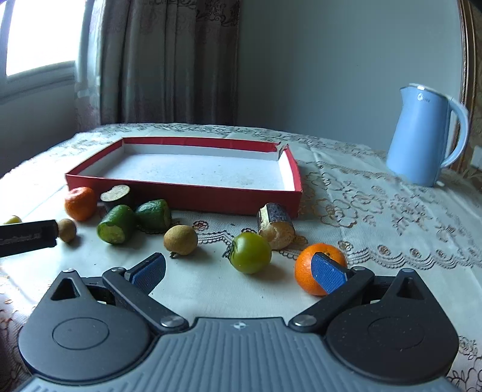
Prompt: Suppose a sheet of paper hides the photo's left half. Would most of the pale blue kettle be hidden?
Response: no

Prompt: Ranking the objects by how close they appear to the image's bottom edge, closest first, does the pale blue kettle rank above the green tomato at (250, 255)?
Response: no

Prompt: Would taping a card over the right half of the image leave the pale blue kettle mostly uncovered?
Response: no

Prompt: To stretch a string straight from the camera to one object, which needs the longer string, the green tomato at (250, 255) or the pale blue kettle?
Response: the pale blue kettle

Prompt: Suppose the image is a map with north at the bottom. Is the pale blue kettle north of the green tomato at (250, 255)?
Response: no

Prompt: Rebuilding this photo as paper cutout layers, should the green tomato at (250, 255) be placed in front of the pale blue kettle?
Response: yes

